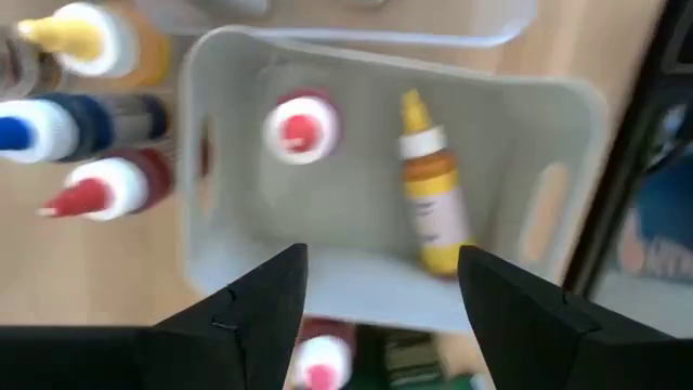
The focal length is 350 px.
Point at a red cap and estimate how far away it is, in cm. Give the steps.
Pixel: (82, 198)
Endpoints: (70, 186), (76, 215)
Size in the image = √((76 − 70)² + (215 − 186)²) = 30 px
Actual size ≈ 1.3 cm
Distance from the camera = focal length × actual size ÷ size in the image = 350 × 1.3 ÷ 30 = 15.2 cm
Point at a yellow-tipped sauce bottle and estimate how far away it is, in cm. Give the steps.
Pixel: (429, 174)
Endpoints: (412, 90), (451, 275)
Size in the image = √((451 − 412)² + (275 − 90)²) = 189 px
Actual size ≈ 12.3 cm
Distance from the camera = focal length × actual size ÷ size in the image = 350 × 12.3 ÷ 189 = 22.8 cm
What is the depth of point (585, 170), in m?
0.174
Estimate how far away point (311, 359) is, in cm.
18.6
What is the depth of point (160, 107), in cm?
23.3
